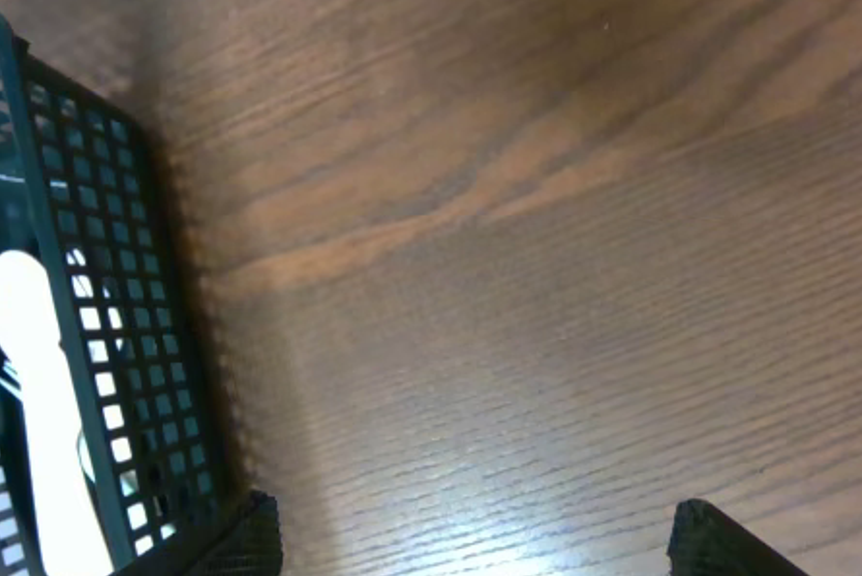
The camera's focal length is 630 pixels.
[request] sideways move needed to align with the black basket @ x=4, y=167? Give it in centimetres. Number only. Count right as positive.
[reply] -23.0
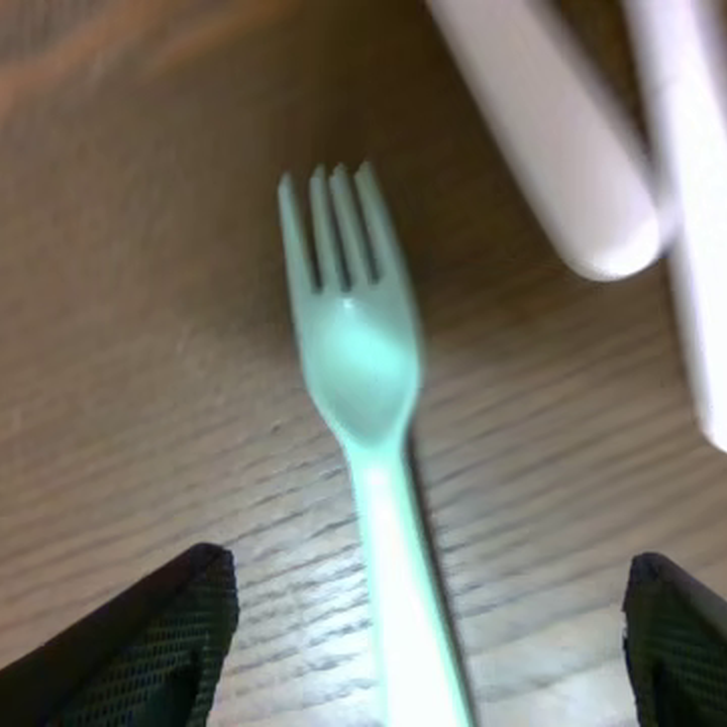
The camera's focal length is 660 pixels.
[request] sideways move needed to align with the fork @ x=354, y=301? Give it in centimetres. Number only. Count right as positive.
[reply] -1.5
